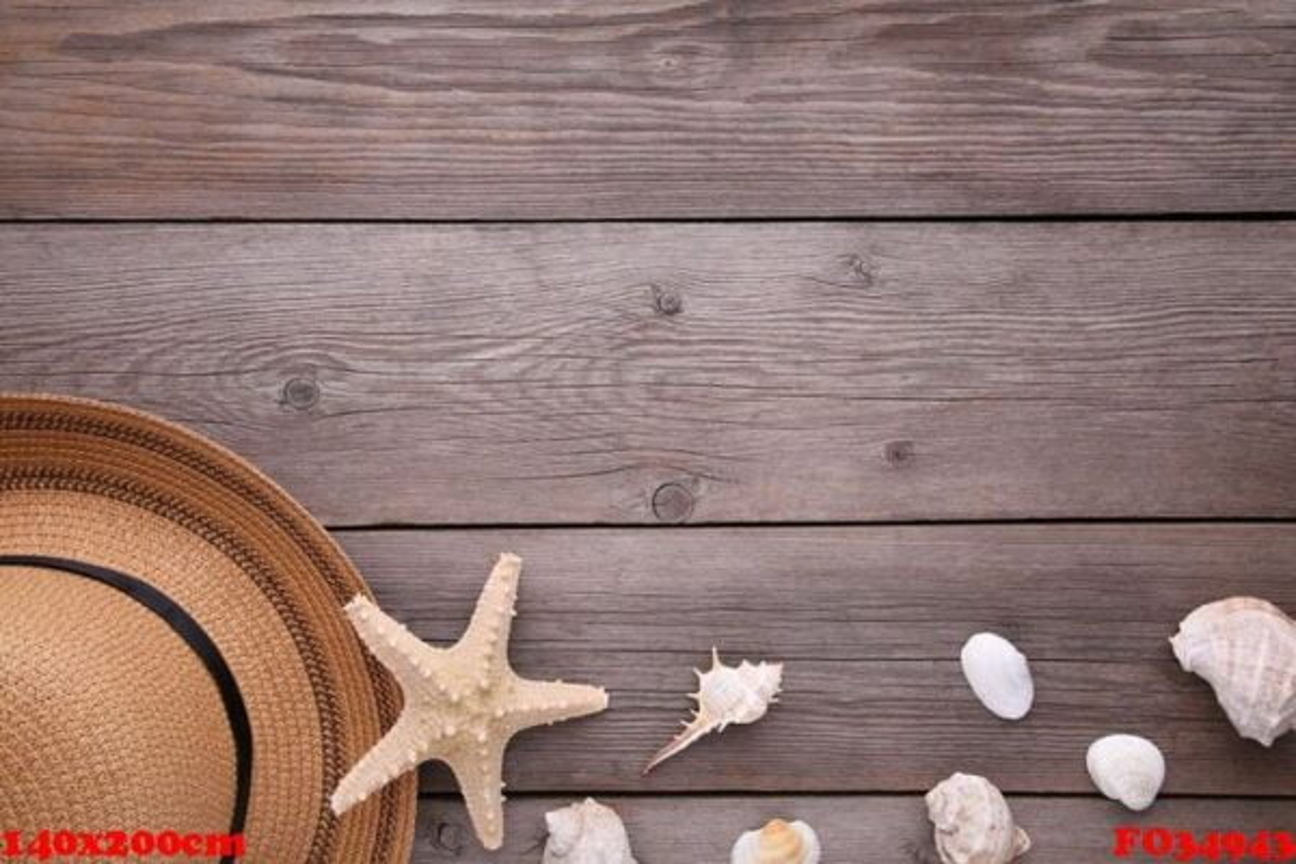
**From the camera, how far is the white conch shell at x=1245, y=662? In millimeters, please. Roughly is fine. Digits only.**
918

**What depth would a depth sensor at the camera report for the starfish at x=459, y=703? In millimeters, please. Roughly is fine. Digits only.**
874

**I'd like the distance from the camera to the point at x=1169, y=612. In millimeters, please. Roughly is fine. Digits only.**
950

